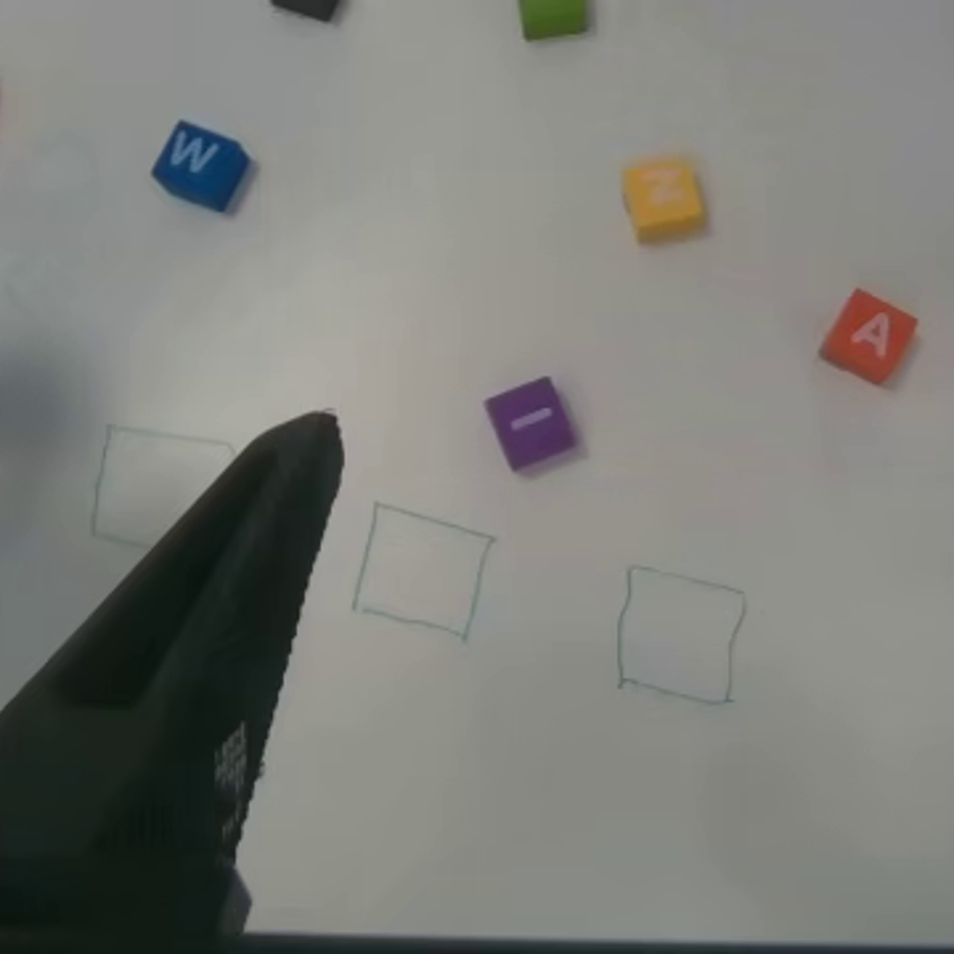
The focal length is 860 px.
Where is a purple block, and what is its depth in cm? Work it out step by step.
Position in the image: (528, 412)
Edge pixels: (516, 387), (545, 456)
Apparent size = sqrt((545 - 516)^2 + (456 - 387)^2) = 75 px
Actual size ≈ 3.1 cm
Depth = focal length * actual size / apparent size = 860 * 3.1 / 75 = 35.5 cm
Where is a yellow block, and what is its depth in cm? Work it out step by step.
Position in the image: (663, 197)
Edge pixels: (654, 161), (672, 236)
Apparent size = sqrt((672 - 654)^2 + (236 - 161)^2) = 77 px
Actual size ≈ 3.3 cm
Depth = focal length * actual size / apparent size = 860 * 3.3 / 77 = 36.9 cm
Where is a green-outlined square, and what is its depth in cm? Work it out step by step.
Position in the image: (422, 565)
Edge pixels: (363, 555), (481, 587)
Apparent size = sqrt((481 - 363)^2 + (587 - 555)^2) = 122 px
Actual size ≈ 5.2 cm
Depth = focal length * actual size / apparent size = 860 * 5.2 / 122 = 36.7 cm
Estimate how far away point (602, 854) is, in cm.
34.4
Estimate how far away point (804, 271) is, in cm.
38.5
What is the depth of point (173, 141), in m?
0.379
